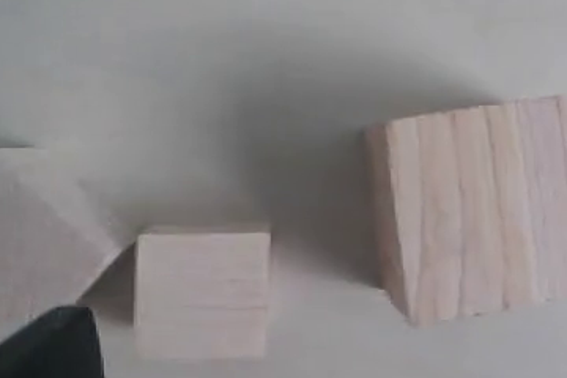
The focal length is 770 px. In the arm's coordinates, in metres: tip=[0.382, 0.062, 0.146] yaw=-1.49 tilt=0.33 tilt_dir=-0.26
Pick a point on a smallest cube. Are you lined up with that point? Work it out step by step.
Smallest cube: at (200, 277)
Going straight down, the gripper lands at: (319, 207)
Offset right in the picture: about -0.039 m
Offset up in the picture: about -0.016 m
Picture right, in the arm's axes = (cos(yaw), sin(yaw)) = (cos(-1.49), sin(-1.49)) = (0.081, -0.997)
Picture up, in the arm's axes = (-sin(yaw), cos(yaw)) = (0.997, 0.081)
Move = offset right * picture right + offset up * picture up = -0.039 * (0.081, -0.997) + (-0.016) * (0.997, 0.081) = (-0.019, 0.038) m
New position = tip + move = (0.382, 0.062) + (-0.019, 0.038) = (0.363, 0.100) m
Distance to move = sqrt((-0.019)^2 + 0.038^2) = 0.042 m
Lined up (within 0.02 m)? 0.042 >= 0.02, so no
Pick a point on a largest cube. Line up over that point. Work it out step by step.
Largest cube: at (481, 196)
Going straight down, the gripper lands at: (319, 207)
Offset right in the picture: about 0.043 m
Offset up in the picture: about 0.013 m
Picture right, in the arm's axes = (cos(yaw), sin(yaw)) = (cos(-1.49), sin(-1.49)) = (0.081, -0.997)
Picture up, in the arm's axes = (-sin(yaw), cos(yaw)) = (0.997, 0.081)
Move = offset right * picture right + offset up * picture up = 0.043 * (0.081, -0.997) + 0.013 * (0.997, 0.081) = (0.016, -0.042) m
New position = tip + move = (0.382, 0.062) + (0.016, -0.042) = (0.398, 0.020) m
Distance to move = sqrt(0.016^2 + (-0.042)^2) = 0.045 m
Lined up already (within 0.02 m)? 0.045 >= 0.02, so no
